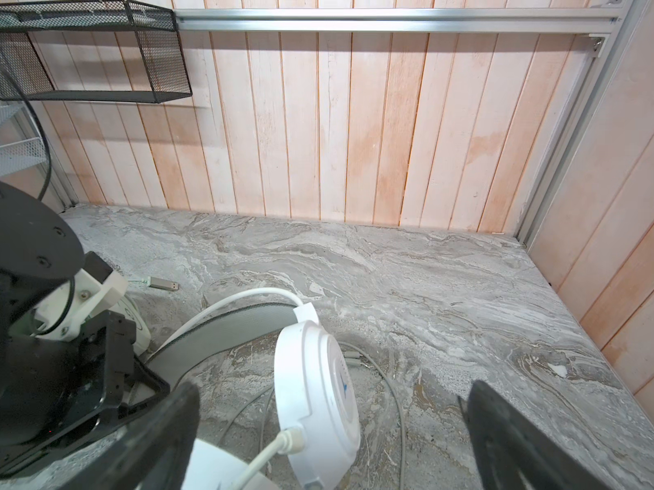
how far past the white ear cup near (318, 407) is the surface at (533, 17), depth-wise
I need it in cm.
The gap is 24.9 centimetres.

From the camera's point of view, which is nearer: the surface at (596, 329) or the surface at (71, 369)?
The surface at (71, 369) is in front.

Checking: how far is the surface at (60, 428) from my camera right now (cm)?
Somewhere near 17.4 centimetres.

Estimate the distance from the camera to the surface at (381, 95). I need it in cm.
Somewhere near 55.2 centimetres.

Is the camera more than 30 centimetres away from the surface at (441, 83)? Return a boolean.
True

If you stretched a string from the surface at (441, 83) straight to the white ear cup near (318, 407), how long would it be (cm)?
About 57.2 centimetres apart.

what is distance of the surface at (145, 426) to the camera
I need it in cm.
About 7.2 centimetres from the camera.

